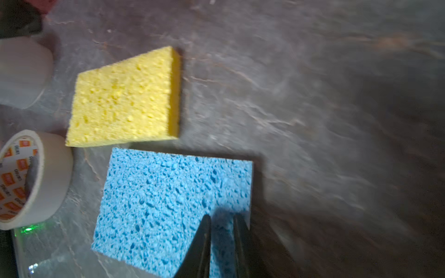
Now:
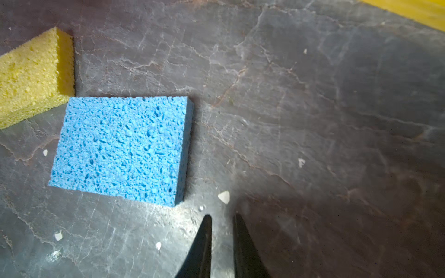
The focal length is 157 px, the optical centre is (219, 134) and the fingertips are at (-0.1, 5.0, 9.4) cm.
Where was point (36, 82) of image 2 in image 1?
[141, 112]
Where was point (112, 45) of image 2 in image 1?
[234, 79]
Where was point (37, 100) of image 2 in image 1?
[140, 136]
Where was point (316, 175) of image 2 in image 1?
out of view
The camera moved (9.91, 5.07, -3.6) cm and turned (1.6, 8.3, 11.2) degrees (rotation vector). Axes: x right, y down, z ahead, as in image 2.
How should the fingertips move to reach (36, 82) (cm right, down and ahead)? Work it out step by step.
In image 1: (141, 112)
Lens distortion: small
With the camera's turn undone = (141, 112) rotated by (-1.6, -8.3, -11.2) degrees = (108, 134)
Shift in x = 108 - 36 = 72 px
Pixels from centre = 108 - 219 = -111 px
Depth = (focal length × move right - pixels from centre × move ahead) / shift = (157 × 9.91 - (-111) × (-3.6)) / 72 = (1555.87 - 399.6) / 72 = 1156.27 / 72 = 16.1 cm
Right of the camera ≈ -18.8 cm
Down from the camera ≈ -5.1 cm
Offset = (right, down, depth) - fingertips = (-18.8, -5.1, 16.1) - (-0.1, 5.0, 9.4) = (-18.7, -10.1, 6.7) cm
Is that point where the fingertips would close? no
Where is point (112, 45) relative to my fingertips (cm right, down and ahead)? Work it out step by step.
In image 1: (234, 79)
Lens distortion: small
With the camera's turn undone = (234, 79) rotated by (-1.6, -8.3, -11.2) degrees = (201, 84)
Shift in x = 201 - 112 = 89 px
Pixels from centre = 201 - 219 = -18 px
Depth = (focal length × move right - pixels from centre × move ahead) / shift = (157 × 9.91 - (-18) × (-3.6)) / 89 = (1555.87 - 64.8) / 89 = 1491.07 / 89 = 16.8 cm
Right of the camera ≈ -11.4 cm
Down from the camera ≈ -9.0 cm
Offset = (right, down, depth) - fingertips = (-11.4, -9.0, 16.8) - (-0.1, 5.0, 9.4) = (-11.3, -14.0, 7.4) cm
Is that point where the fingertips would close? no
